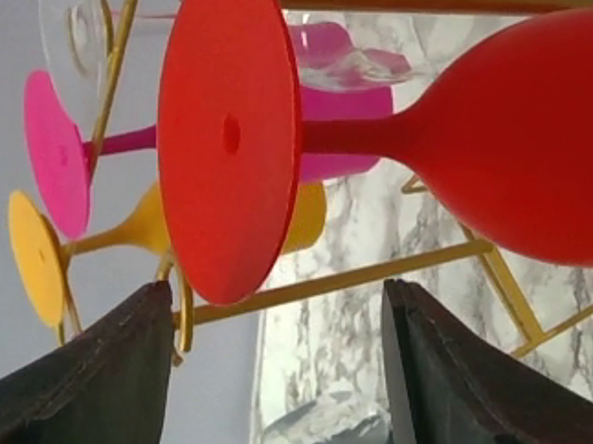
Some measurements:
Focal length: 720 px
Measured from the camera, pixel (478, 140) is 18cm away.
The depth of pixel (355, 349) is 76cm.
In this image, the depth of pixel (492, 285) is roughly 57cm.
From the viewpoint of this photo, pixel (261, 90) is 14cm away.
